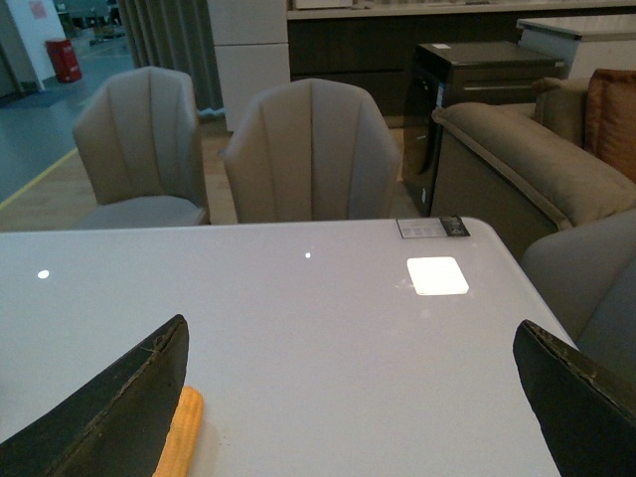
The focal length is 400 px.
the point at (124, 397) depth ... 7.2 centimetres
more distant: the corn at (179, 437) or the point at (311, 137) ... the point at (311, 137)
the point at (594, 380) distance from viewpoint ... 7.6 centimetres
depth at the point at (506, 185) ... 129.8 centimetres
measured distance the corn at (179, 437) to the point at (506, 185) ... 124.2 centimetres
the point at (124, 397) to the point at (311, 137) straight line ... 102.2 centimetres
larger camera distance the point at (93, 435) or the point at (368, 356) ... the point at (368, 356)
